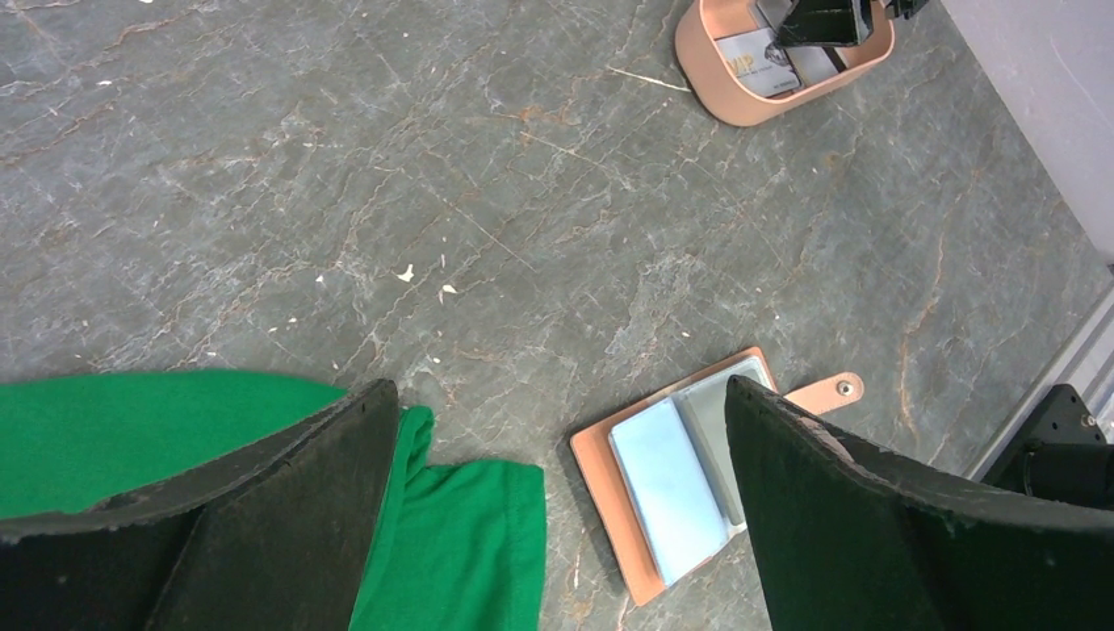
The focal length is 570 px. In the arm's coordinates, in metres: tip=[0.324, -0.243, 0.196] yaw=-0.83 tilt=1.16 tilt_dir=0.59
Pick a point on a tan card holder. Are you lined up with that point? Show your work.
Tan card holder: at (837, 391)
Going straight down, the gripper lands at: (456, 428)
Offset right in the image ≈ 0.260 m
Offset up in the image ≈ 0.026 m
Image right, in the arm's axes = (cos(yaw), sin(yaw)) = (cos(-0.83), sin(-0.83)) = (0.675, -0.738)
Image up, in the arm's axes = (-sin(yaw), cos(yaw)) = (0.738, 0.675)
Move = offset right × image right + offset up × image up = 0.260 × (0.675, -0.738) + 0.026 × (0.738, 0.675) = (0.195, -0.174) m
Target = tip + move = (0.324, -0.243) + (0.195, -0.174) = (0.519, -0.417) m
Length of the move = √(0.195² + (-0.174)²) = 0.261 m
Lined up (within 0.02 m)? 0.261 ≥ 0.02, so no
